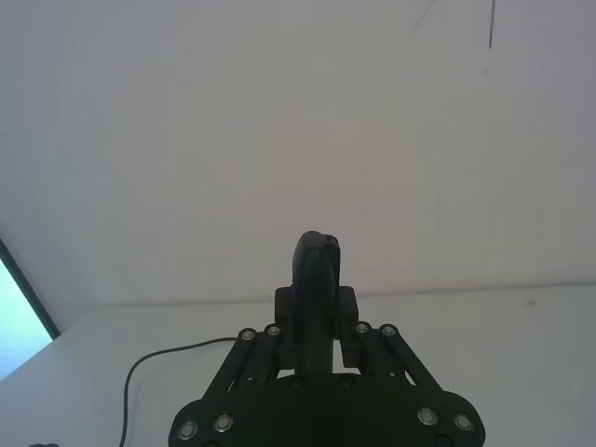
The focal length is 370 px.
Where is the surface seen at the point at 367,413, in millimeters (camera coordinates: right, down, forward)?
(19, 52, 100)

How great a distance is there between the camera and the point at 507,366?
1.356ft

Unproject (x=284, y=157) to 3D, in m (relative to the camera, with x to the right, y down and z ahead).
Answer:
(-0.022, -0.094, 0.525)

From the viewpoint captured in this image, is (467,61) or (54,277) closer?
(467,61)

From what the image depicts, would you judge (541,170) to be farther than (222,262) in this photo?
No

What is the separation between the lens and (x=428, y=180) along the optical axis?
48.9 cm

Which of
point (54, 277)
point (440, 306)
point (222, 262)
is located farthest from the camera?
point (54, 277)

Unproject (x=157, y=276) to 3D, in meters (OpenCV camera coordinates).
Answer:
(-0.273, 0.101, 0.702)

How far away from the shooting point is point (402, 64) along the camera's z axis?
16.94 inches

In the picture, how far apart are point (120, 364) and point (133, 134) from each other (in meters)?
0.370

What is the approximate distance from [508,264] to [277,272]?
35.4 cm

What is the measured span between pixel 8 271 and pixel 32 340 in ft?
0.665

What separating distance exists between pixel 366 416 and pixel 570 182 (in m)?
0.481

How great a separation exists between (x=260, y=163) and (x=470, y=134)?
0.932 feet

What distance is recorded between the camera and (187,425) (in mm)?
98

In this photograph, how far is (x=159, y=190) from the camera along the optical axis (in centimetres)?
60.5

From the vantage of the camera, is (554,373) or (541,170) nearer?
(554,373)

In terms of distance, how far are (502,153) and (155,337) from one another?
601mm

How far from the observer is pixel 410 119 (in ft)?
1.498

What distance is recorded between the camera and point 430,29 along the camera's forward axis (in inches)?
16.09

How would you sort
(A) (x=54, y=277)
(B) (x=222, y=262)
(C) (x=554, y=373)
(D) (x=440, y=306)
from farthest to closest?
(A) (x=54, y=277)
(B) (x=222, y=262)
(D) (x=440, y=306)
(C) (x=554, y=373)

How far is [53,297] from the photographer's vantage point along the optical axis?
0.826 metres

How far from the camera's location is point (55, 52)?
1.761 feet
